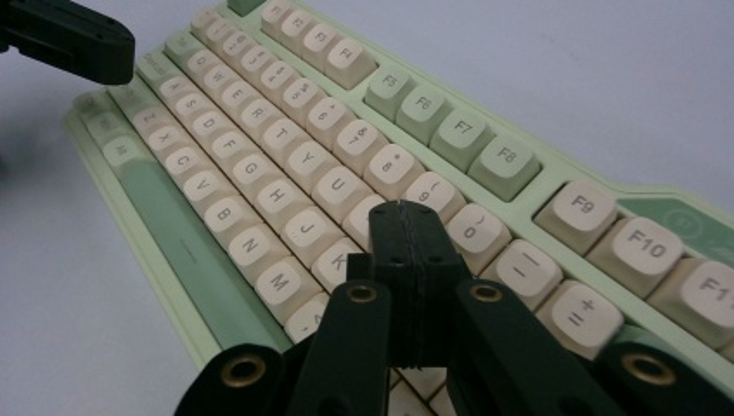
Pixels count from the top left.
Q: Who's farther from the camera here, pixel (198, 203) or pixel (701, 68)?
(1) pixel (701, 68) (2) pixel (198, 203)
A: (1) pixel (701, 68)
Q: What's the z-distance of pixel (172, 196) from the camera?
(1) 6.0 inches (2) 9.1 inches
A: (1) 6.0 inches
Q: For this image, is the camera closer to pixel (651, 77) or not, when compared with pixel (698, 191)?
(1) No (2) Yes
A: (1) No
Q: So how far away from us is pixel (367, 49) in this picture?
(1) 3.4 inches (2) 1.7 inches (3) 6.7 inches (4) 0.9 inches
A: (3) 6.7 inches
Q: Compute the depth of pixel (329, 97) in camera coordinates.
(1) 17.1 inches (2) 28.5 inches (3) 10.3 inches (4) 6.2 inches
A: (4) 6.2 inches
